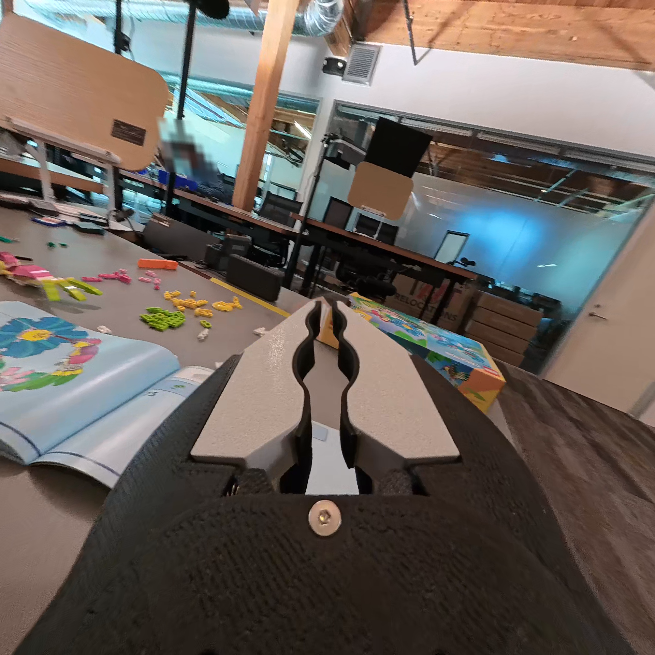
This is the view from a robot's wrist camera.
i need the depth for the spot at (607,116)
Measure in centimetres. 270.2 cm.
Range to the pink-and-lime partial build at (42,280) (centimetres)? 29.9 cm.
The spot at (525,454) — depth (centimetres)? 165.9 cm.
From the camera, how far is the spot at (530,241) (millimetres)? 3225 mm.
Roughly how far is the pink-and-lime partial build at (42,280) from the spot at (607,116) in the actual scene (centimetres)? 438.7 cm.
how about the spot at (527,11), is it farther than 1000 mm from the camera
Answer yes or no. Yes.
